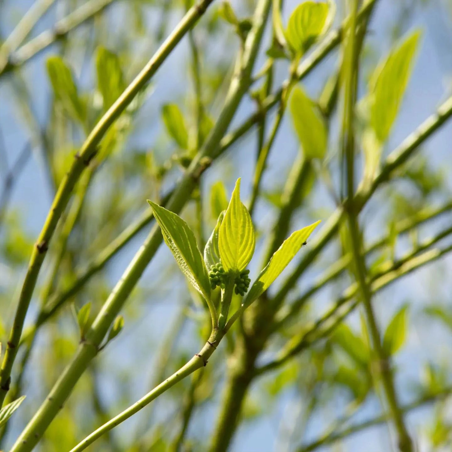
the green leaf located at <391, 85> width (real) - 1.5 cm
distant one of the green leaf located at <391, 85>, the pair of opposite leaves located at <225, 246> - the green leaf
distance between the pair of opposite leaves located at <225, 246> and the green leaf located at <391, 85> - 12.9 cm
